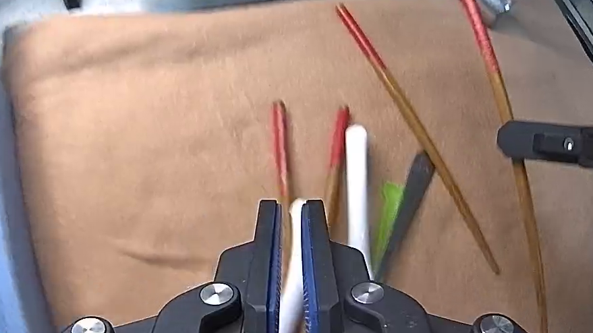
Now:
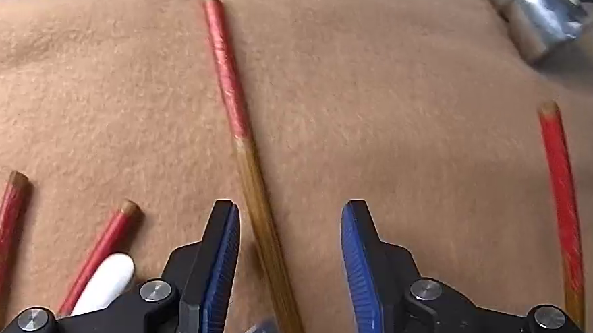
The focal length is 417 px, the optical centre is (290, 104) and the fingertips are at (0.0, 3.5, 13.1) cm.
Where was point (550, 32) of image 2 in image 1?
[496, 8]
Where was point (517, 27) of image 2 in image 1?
[477, 8]
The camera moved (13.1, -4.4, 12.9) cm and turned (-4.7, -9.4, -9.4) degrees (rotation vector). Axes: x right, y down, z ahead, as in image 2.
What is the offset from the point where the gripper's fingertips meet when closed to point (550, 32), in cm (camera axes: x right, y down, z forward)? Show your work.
Same point in image 1: (496, 8)
Lens distortion: too large to triangulate
Depth by eye ~ 16.8 cm
Right of the camera ~ 12.3 cm
Down from the camera ~ -3.4 cm
Offset = (right, down, depth) - fingertips = (12.3, -3.4, 16.8) - (0.0, 3.5, 13.1) = (12.3, -6.9, 3.7) cm
Between the fingers? no
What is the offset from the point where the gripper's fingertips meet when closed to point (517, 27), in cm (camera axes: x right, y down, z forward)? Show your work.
Same point in image 1: (477, 8)
Lens distortion: too large to triangulate
Depth by eye ~ 18.3 cm
Right of the camera ~ 11.3 cm
Down from the camera ~ -3.8 cm
Offset = (right, down, depth) - fingertips = (11.3, -3.8, 18.3) - (0.0, 3.5, 13.1) = (11.3, -7.3, 5.2) cm
Between the fingers? no
